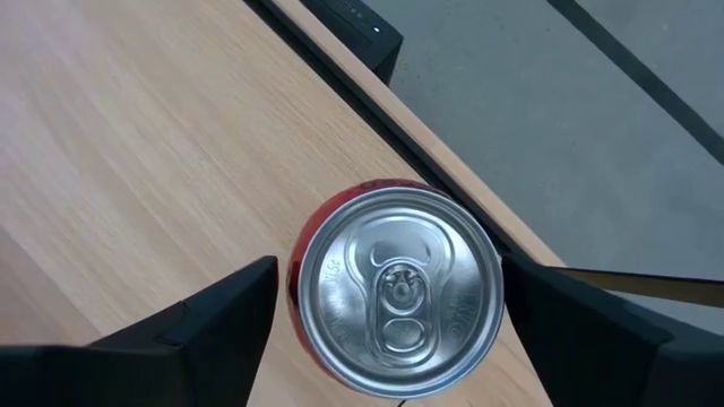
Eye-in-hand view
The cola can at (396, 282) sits 10 mm from the gripper's fingertips.
